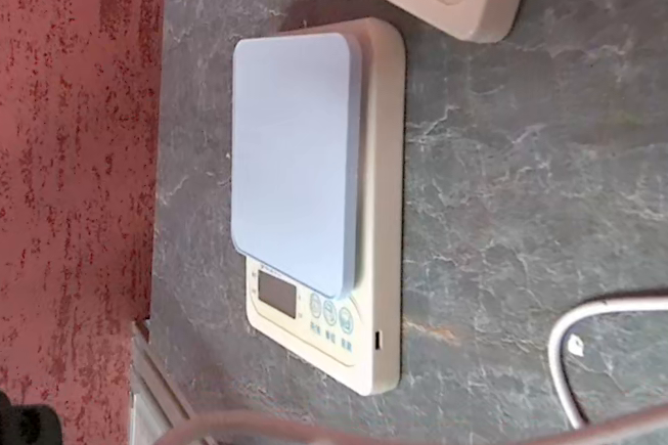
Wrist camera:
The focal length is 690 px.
* **the scale at pixel column 318, row 84 length estimate (inches):** 7
